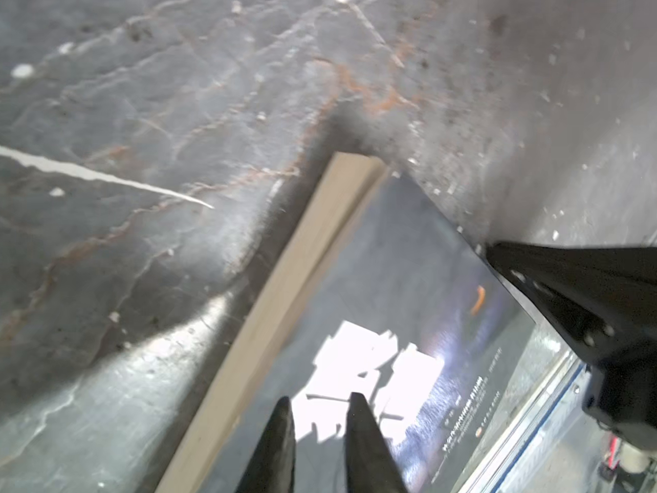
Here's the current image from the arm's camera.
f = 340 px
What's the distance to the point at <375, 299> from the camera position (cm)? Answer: About 15.3 cm.
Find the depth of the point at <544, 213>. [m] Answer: About 0.245 m.
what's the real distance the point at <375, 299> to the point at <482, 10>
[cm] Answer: About 12.6 cm.
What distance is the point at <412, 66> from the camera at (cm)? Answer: About 13.1 cm.
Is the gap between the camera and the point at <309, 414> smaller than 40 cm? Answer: Yes.
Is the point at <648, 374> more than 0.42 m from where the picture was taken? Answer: No.
